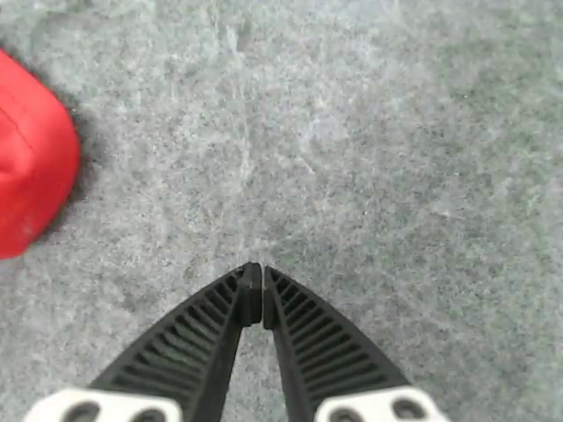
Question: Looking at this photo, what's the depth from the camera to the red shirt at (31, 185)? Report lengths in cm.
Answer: around 13.6 centimetres

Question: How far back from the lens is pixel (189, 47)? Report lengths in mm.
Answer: around 148 millimetres

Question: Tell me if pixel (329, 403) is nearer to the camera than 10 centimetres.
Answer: yes

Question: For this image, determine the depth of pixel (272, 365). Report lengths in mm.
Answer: around 136 millimetres

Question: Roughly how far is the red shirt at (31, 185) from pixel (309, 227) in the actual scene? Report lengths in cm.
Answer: around 9.7 centimetres

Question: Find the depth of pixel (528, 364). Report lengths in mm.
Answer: around 132 millimetres

